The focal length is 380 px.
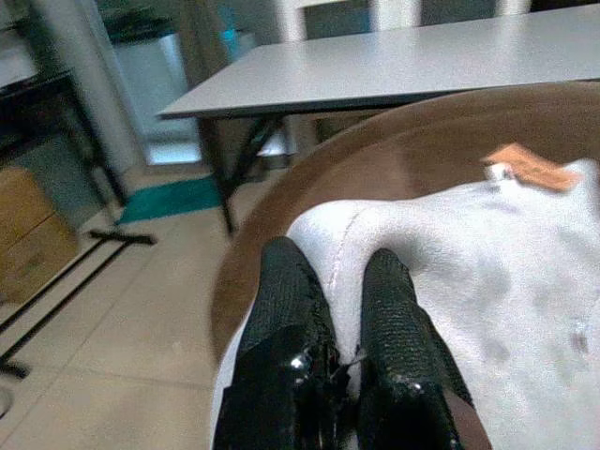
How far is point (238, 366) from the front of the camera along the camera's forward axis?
0.061 meters

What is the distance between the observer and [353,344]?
0.069 m

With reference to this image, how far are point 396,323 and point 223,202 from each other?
820 mm

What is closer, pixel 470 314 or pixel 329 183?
pixel 470 314

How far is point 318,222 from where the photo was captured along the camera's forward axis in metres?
0.084

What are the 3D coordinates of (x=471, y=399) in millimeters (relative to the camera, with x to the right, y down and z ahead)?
(27, 28, 59)

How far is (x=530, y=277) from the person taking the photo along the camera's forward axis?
13.3 centimetres

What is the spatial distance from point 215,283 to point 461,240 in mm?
428

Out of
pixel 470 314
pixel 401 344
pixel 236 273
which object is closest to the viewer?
pixel 401 344

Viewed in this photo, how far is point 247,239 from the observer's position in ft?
1.645

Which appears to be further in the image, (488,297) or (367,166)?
(367,166)

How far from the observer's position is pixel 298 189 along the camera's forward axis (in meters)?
0.517

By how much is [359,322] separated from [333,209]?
27mm

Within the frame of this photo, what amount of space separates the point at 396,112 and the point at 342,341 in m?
0.527

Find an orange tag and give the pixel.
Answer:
(529, 166)

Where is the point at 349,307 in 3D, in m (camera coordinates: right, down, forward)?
(0.009, 0.016, 0.072)

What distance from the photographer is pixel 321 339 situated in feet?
0.200

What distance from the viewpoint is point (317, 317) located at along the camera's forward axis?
0.211ft
